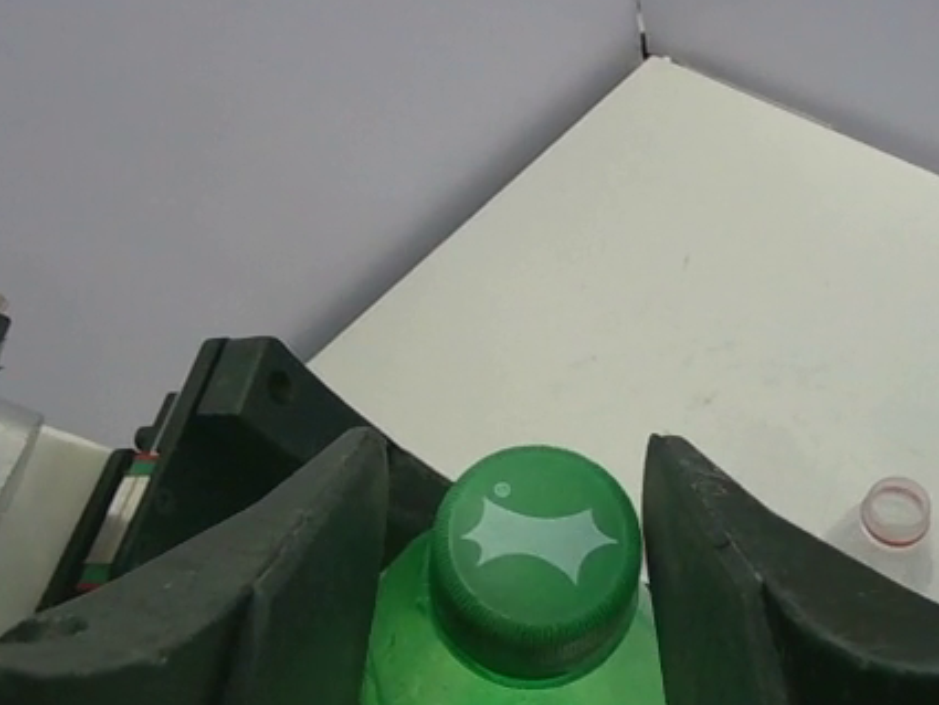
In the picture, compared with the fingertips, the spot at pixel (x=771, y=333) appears higher.
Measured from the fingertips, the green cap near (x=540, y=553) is 20 mm away.
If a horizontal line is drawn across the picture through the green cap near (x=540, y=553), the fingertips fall above it.
